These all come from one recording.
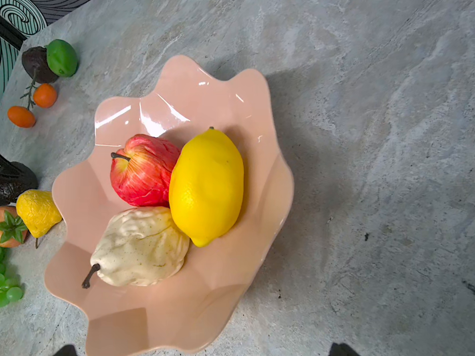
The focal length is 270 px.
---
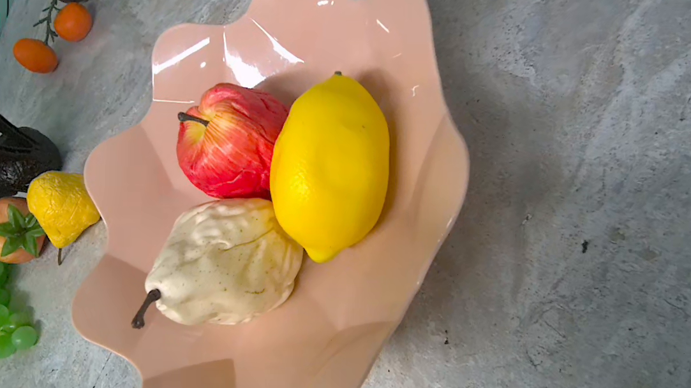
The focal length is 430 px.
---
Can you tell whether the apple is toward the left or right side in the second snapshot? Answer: left
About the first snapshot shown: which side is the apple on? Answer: left
